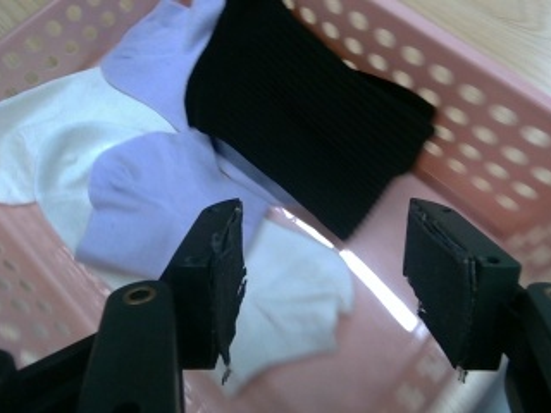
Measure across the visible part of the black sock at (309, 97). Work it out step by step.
Actual size ~ 6.7 cm
Edges: (260, 170), (338, 56)
Size in pixels = sqrt((338 - 260)**2 + (170 - 56)**2) = 138 px
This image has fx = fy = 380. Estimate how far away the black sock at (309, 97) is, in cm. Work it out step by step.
Distance from the camera = focal length * actual size / size in pixels = 380 * 6.7 / 138 = 18.4 cm
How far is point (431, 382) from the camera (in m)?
0.15
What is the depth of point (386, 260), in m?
0.20
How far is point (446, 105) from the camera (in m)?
0.17
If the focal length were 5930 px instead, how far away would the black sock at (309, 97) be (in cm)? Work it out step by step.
Distance from the camera = focal length * actual size / size in pixels = 5930 * 6.7 / 138 = 287.9 cm
